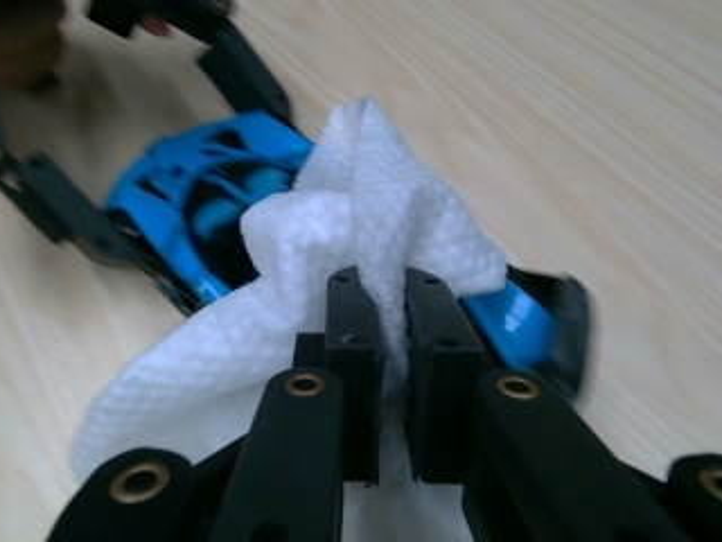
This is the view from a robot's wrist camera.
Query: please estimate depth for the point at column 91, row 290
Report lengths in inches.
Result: Roughly 5.9 inches.
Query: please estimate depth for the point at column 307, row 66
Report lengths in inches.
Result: Roughly 8.7 inches.
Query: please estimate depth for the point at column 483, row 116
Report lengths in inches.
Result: Roughly 8.1 inches.
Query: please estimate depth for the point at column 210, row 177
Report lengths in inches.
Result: Roughly 5.9 inches.
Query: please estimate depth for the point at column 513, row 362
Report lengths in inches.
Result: Roughly 3.7 inches.
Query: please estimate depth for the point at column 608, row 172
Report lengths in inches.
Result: Roughly 7.5 inches.
